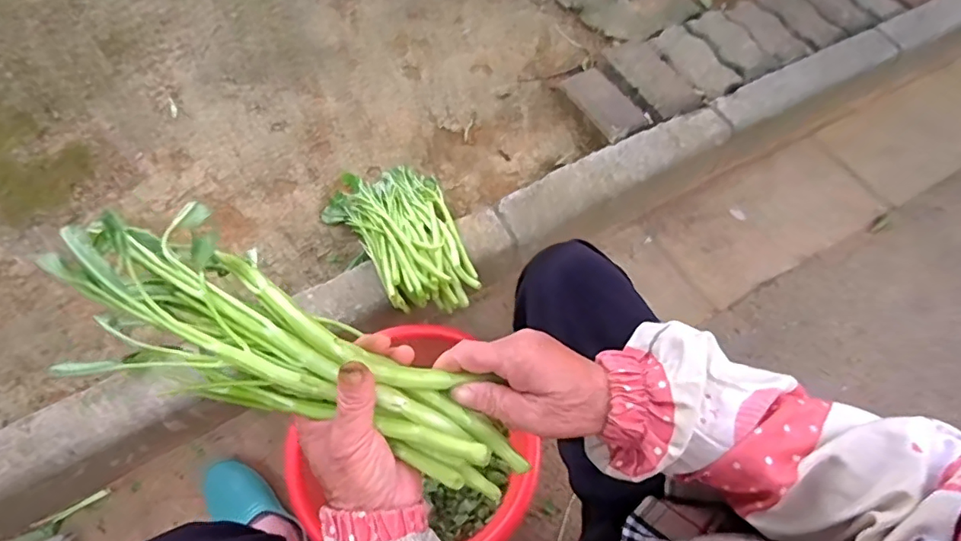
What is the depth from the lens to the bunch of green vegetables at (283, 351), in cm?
36.7
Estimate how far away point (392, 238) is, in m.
0.909
